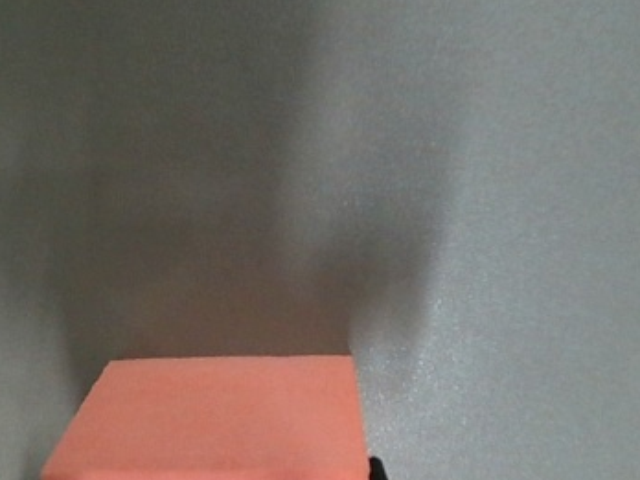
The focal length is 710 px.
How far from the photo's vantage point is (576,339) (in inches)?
7.21

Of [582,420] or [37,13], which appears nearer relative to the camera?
[37,13]

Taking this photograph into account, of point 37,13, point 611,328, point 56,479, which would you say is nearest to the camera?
point 56,479

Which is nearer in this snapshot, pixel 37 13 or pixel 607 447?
pixel 37 13

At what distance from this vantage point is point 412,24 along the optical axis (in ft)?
0.547

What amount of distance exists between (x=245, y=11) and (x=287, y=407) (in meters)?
0.090

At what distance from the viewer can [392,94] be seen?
0.170 m

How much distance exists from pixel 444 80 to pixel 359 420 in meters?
0.081

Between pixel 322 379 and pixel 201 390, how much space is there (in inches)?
1.11

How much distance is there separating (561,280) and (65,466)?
0.402 ft

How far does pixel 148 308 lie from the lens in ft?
0.578

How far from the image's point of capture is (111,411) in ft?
0.482

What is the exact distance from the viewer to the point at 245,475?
0.124 m

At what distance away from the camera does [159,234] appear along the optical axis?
0.568 feet

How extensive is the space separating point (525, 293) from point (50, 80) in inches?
4.99

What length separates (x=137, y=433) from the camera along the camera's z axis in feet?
0.451

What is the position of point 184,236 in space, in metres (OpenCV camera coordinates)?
(-0.033, -0.001, 0.173)

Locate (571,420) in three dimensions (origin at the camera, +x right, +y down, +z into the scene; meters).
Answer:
(0.064, 0.046, 0.187)

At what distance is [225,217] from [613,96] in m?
0.096

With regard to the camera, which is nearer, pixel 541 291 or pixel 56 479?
pixel 56 479

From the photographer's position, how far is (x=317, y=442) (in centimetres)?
13.5

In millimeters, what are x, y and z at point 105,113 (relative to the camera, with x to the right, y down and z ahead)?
(-51, -30, 167)

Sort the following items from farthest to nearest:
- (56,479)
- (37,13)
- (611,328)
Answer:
(611,328) → (37,13) → (56,479)
